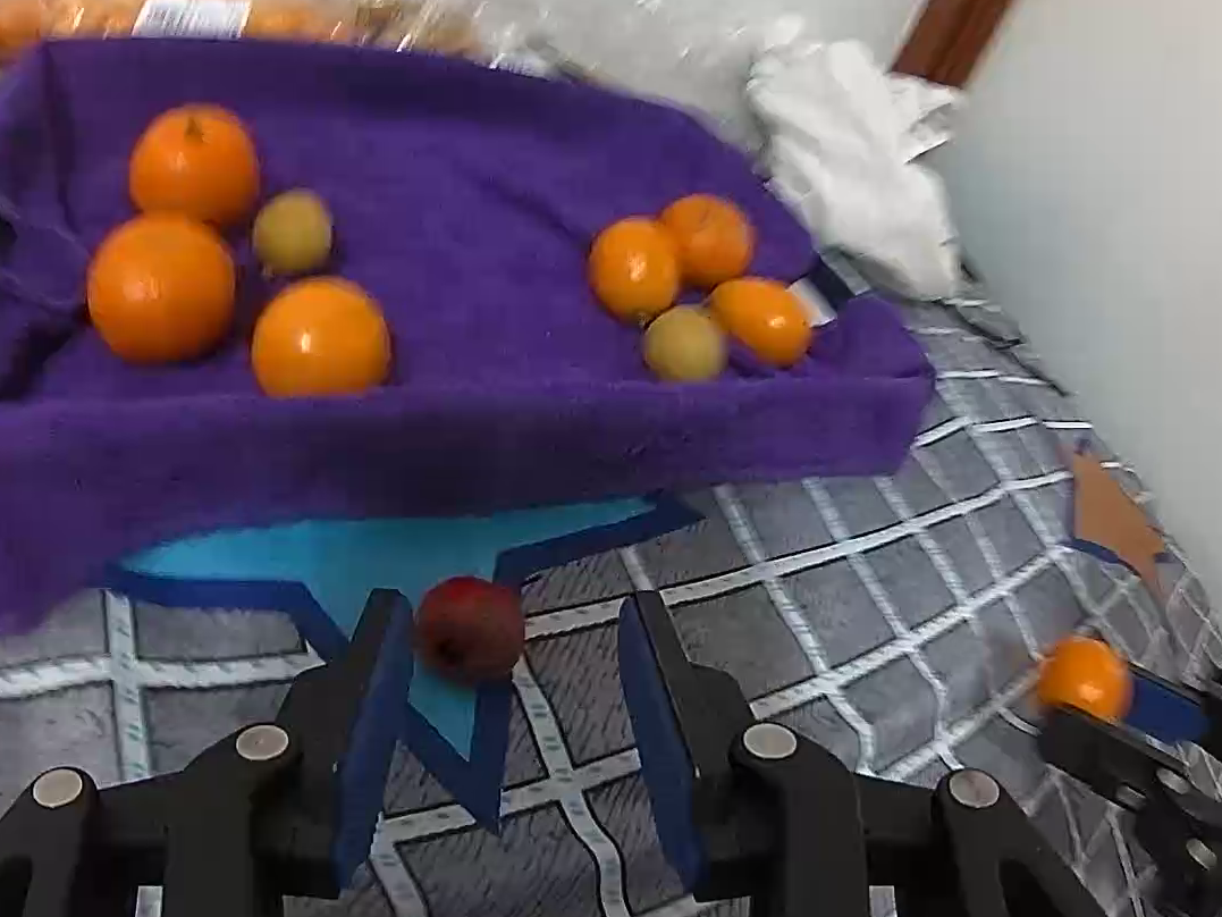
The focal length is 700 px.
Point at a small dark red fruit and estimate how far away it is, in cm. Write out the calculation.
Pixel: (470, 628)
Opposite edges: (465, 577), (474, 683)
Apparent span = sqrt((474 - 465)**2 + (683 - 577)**2) = 106 px
Real span ~ 2.2 cm
Distance = focal length * real span / apparent span = 700 * 2.2 / 106 = 14.5 cm
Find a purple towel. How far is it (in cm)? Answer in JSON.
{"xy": [394, 395], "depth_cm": 14.2}
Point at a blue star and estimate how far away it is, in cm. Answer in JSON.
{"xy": [439, 554], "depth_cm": 16.1}
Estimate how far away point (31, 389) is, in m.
0.141
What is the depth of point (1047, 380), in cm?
41.0
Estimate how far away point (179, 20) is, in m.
0.262
